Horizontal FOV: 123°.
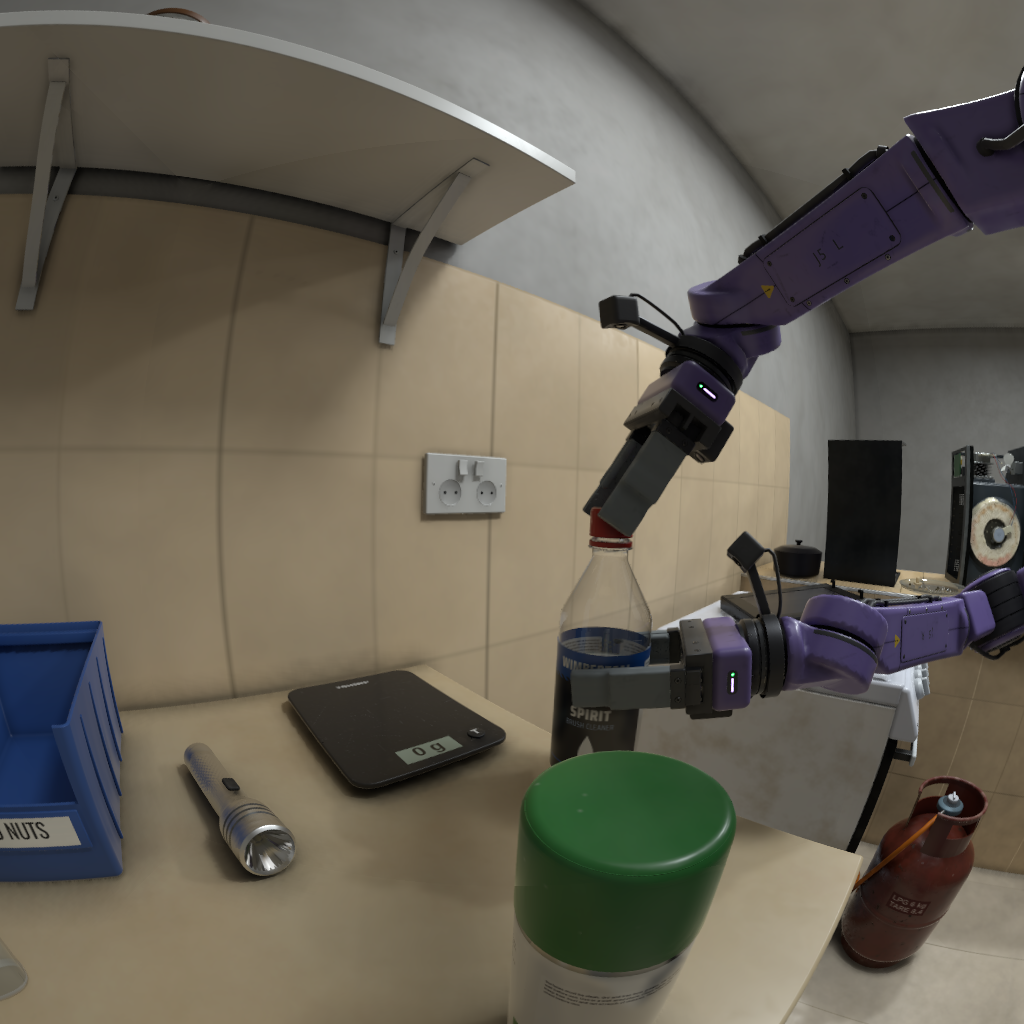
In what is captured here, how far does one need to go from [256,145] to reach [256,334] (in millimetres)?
229

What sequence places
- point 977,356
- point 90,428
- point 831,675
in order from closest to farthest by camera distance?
point 831,675 → point 90,428 → point 977,356

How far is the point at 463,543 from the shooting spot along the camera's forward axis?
70.8cm

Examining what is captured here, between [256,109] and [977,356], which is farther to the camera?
[977,356]

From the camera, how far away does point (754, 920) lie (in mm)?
193

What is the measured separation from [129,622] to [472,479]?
0.51 meters

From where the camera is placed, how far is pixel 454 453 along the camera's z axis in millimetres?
688

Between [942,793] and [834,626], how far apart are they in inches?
58.63

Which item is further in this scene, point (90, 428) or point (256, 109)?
point (90, 428)

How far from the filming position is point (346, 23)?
461 mm

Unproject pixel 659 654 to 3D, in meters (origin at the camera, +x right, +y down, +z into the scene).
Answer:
(0.132, 0.127, 0.399)

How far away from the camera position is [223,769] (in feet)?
0.99

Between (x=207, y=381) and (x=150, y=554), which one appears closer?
(x=150, y=554)

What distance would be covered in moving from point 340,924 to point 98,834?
6.59 inches

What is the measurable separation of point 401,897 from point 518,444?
65.1 cm

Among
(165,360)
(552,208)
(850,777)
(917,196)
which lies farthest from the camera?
(552,208)

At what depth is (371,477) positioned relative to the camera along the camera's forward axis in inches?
23.74

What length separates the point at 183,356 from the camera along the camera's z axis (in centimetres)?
42.8

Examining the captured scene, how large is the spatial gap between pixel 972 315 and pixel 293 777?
4.53 metres

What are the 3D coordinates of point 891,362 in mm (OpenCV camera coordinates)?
(3230, -1273, 3011)

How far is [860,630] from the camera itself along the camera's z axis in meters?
0.28

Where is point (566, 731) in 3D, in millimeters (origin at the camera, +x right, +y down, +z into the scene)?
(44, 177, 354)

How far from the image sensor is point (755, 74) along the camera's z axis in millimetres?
996
